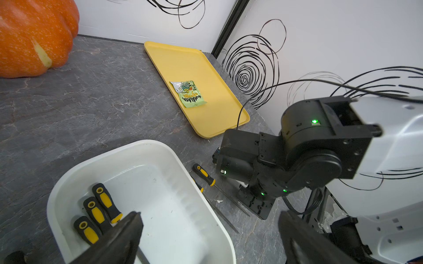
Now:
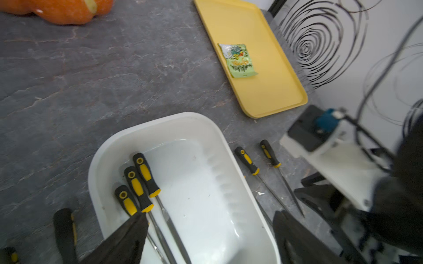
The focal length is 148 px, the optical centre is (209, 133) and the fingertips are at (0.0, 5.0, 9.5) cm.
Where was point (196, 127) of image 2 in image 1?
[152, 151]
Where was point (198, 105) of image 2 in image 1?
[155, 134]
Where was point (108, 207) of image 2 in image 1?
[69, 239]
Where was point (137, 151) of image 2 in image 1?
[97, 182]
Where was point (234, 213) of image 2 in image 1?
[196, 222]
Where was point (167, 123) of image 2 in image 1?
[123, 152]
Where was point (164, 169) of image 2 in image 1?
[126, 195]
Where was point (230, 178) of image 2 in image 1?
[188, 192]
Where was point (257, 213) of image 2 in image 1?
[211, 214]
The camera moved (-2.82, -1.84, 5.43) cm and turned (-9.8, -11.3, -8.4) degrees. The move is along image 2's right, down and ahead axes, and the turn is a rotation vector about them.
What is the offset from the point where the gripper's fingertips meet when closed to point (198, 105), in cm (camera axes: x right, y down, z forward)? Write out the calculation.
Match in image 1: (155, 134)
Lens distortion: small
Without the rotation = (155, 134) rotated by (9.8, 11.3, 8.4) degrees = (188, 103)
Disparity in x = 188 - 198 = -10 px
Pixels from centre = 188 - 209 = -21 px
Depth = (focal length * move right - pixels from centre * move ahead) / disparity = (148 * (-2.82) - (-21) * 5.43) / (-10) = (-417.36 - (-114.03)) / (-10) = -303.33 / (-10) = 30.3 cm
Right of the camera ~ -2.3 cm
Down from the camera ~ -5.3 cm
From the fingertips = (right, down, depth) - fingertips = (-2.3, -5.3, 30.3) - (0.0, 5.0, 9.5) = (-2.3, -10.3, 20.8) cm
Between the fingers? no
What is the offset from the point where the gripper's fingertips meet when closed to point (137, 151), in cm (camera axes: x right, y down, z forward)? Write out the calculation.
Match in image 1: (97, 182)
Lens distortion: small, but non-square pixels can throw off triangulation
Depth ~ 21.8 cm
Right of the camera ~ -10.7 cm
Down from the camera ~ 2.4 cm
From the fingertips = (right, down, depth) - fingertips = (-10.7, 2.4, 21.8) - (0.0, 5.0, 9.5) = (-10.7, -2.6, 12.3) cm
Between the fingers? no
